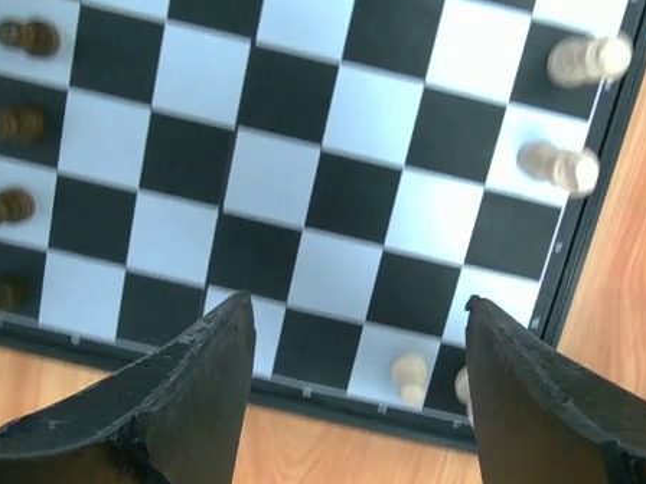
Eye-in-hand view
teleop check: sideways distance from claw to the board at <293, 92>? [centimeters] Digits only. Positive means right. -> -2.9
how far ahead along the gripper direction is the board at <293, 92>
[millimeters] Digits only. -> 127
